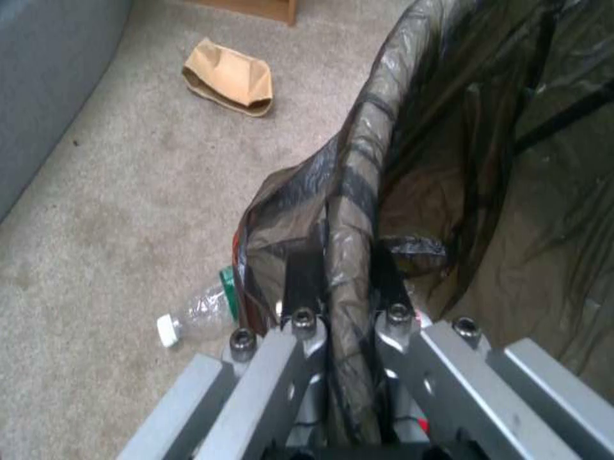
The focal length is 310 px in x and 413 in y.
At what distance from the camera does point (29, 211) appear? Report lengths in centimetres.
50.9
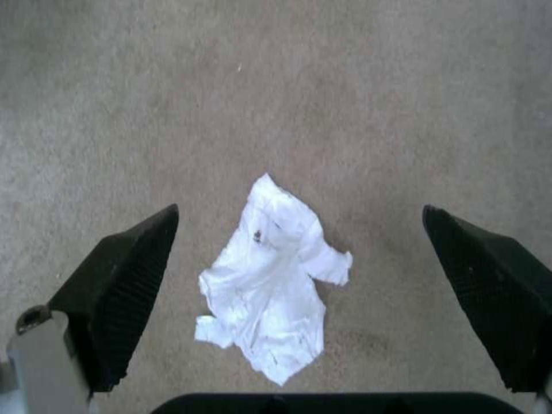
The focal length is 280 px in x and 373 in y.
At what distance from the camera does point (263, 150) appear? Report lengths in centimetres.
24.1
